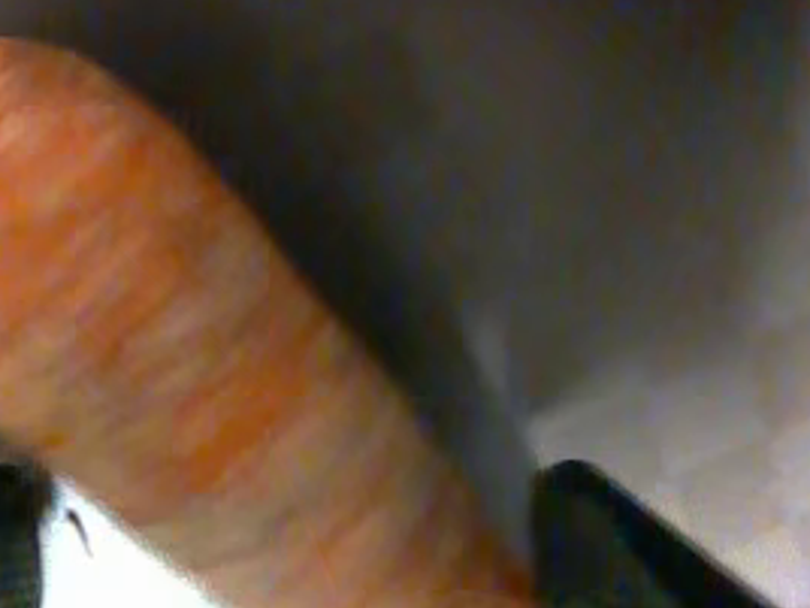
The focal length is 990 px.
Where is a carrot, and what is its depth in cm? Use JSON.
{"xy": [104, 307], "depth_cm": 7.3}
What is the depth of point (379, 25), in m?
0.097
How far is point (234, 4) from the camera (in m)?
0.094
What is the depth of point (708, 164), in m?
0.107
